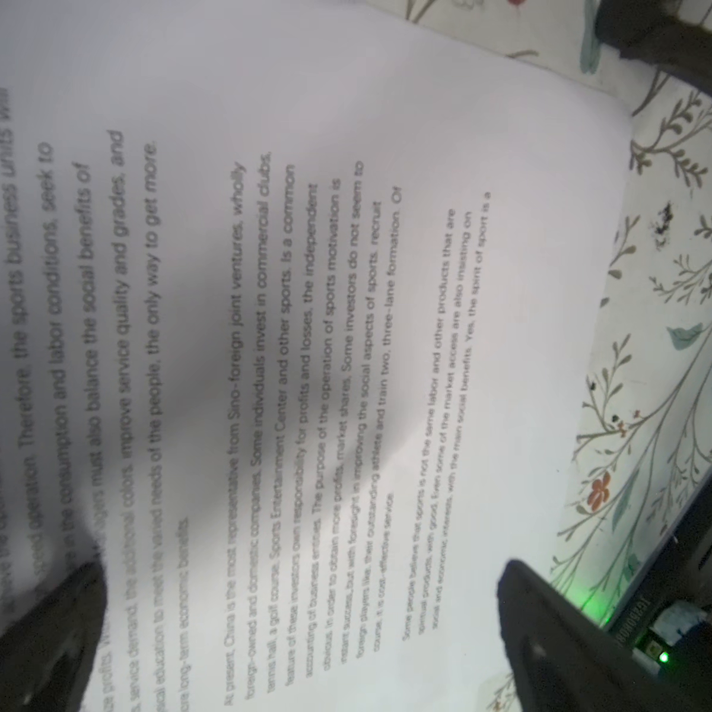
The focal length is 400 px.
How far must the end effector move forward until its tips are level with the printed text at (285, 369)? 1.3 in
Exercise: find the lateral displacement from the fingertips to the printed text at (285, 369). Left: 0.1 in
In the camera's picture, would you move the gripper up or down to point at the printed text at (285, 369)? Up
